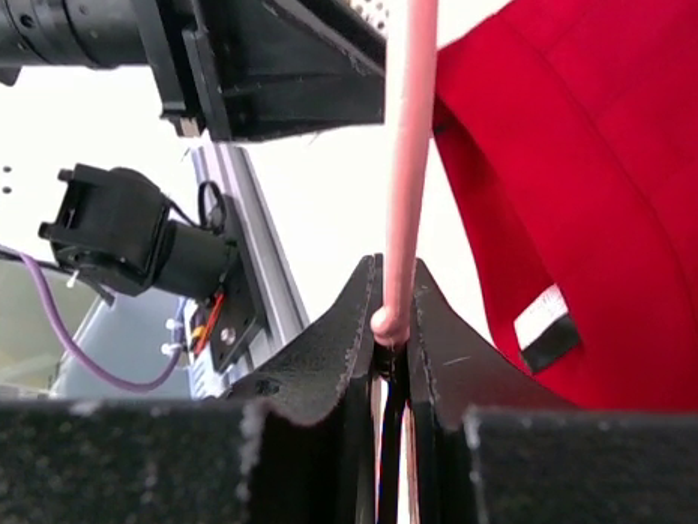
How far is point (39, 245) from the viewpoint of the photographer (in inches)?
18.36

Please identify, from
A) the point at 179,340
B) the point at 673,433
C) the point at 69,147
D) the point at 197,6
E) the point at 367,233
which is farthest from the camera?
the point at 69,147

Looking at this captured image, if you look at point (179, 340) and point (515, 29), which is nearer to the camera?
point (515, 29)

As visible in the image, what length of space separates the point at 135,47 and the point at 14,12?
0.146 feet

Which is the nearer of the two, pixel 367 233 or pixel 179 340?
pixel 367 233

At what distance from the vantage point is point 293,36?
0.226 meters

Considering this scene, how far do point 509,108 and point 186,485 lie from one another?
0.794 feet

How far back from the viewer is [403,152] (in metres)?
0.086

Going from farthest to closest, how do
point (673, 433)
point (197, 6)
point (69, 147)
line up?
1. point (69, 147)
2. point (197, 6)
3. point (673, 433)

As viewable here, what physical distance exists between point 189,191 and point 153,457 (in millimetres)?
761

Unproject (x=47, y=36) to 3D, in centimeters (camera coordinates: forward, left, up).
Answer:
(23.9, 12.1, 9.0)

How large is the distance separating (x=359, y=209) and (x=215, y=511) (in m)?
0.405

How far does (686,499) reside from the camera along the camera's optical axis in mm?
36

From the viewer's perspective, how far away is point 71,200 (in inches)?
18.26

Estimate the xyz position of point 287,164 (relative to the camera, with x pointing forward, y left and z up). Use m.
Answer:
(0.563, 0.061, 0.097)

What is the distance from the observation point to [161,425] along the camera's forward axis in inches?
1.56

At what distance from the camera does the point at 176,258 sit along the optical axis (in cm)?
51.4

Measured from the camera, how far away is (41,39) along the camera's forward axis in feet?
0.790

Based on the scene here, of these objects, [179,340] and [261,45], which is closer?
[261,45]

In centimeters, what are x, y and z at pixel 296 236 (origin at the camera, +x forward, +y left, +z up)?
(50.0, 4.6, 2.6)

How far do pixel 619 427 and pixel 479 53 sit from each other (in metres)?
0.258

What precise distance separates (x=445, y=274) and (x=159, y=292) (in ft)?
0.984

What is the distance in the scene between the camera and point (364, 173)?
0.451 m
